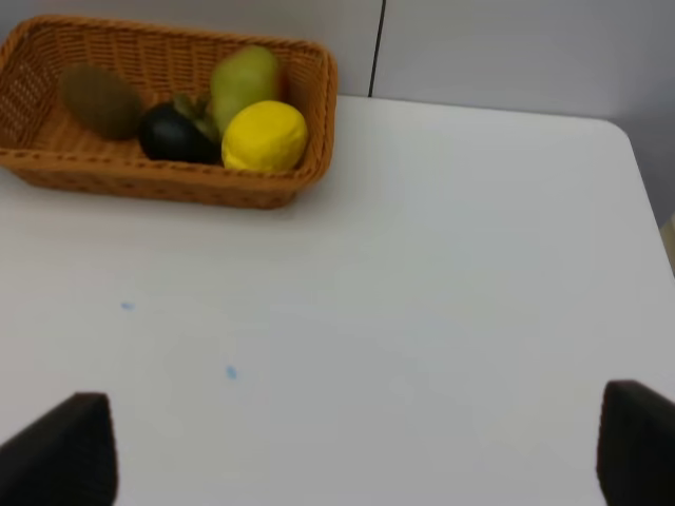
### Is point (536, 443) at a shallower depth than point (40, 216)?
yes

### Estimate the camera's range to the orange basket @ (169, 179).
49.3 cm

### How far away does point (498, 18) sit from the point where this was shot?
60.3 cm

